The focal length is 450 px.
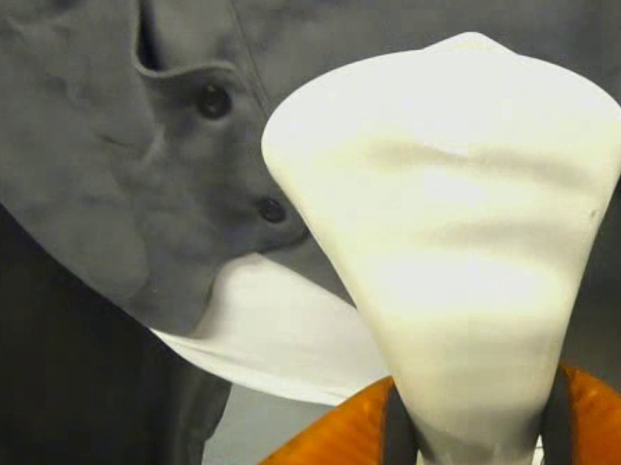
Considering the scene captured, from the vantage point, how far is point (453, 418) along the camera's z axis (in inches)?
4.43

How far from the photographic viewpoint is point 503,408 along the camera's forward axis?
0.108 metres

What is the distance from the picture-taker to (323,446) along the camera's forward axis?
105mm

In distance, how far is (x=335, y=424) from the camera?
0.116 m

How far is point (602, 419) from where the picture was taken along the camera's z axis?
0.092 metres

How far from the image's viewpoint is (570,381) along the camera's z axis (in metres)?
0.117

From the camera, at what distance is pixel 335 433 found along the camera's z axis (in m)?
0.111

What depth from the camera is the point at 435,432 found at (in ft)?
0.383
